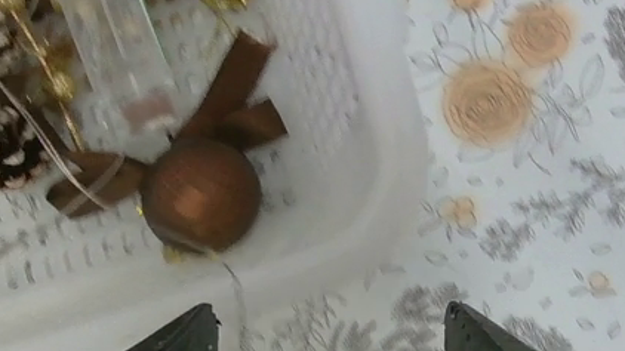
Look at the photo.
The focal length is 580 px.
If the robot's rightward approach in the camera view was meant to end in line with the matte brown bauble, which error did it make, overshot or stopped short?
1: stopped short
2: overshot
2: overshot
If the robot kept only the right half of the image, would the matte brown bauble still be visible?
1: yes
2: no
2: no
